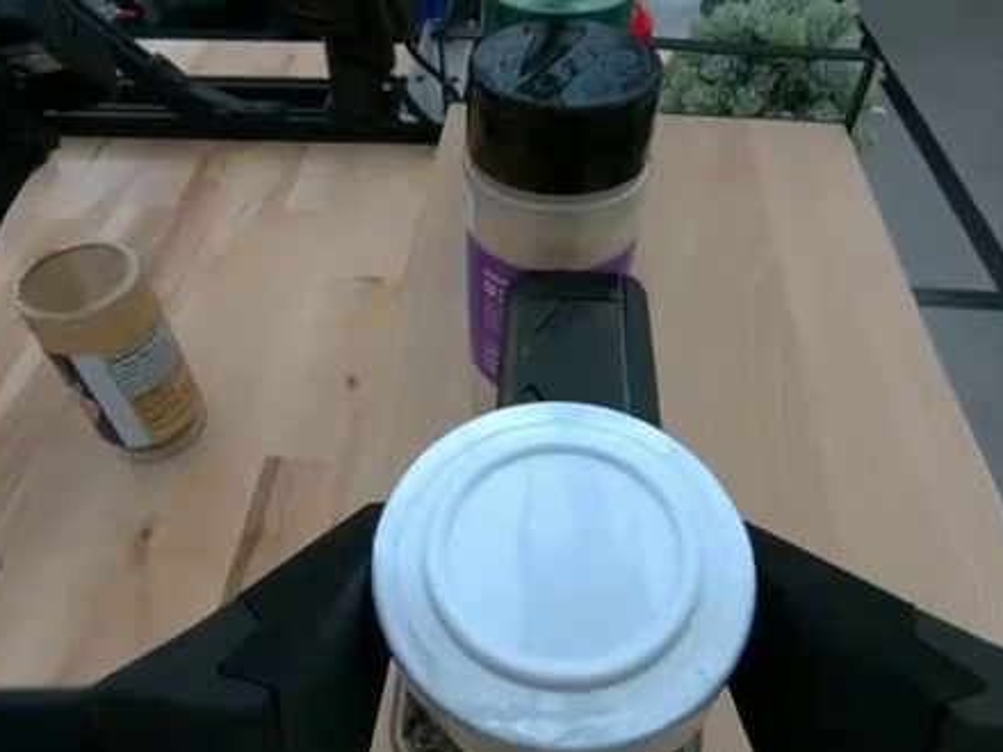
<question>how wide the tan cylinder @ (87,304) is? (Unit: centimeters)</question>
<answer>5 cm</answer>
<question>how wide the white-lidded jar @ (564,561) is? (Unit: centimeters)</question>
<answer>4 cm</answer>
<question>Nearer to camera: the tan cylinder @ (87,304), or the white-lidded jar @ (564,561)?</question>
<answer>the white-lidded jar</answer>
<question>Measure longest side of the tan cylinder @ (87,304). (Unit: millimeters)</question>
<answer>118 mm</answer>
